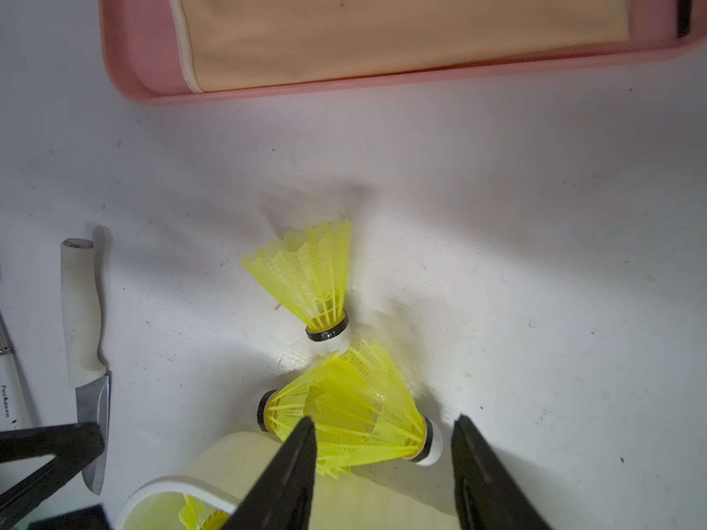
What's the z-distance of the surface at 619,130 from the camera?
Around 0.155 m
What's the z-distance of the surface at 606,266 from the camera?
Around 0.162 m
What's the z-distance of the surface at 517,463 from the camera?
Around 0.184 m
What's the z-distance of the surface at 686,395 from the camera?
Around 0.157 m
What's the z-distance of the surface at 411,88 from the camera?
Around 0.180 m
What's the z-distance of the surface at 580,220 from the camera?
Around 0.163 m
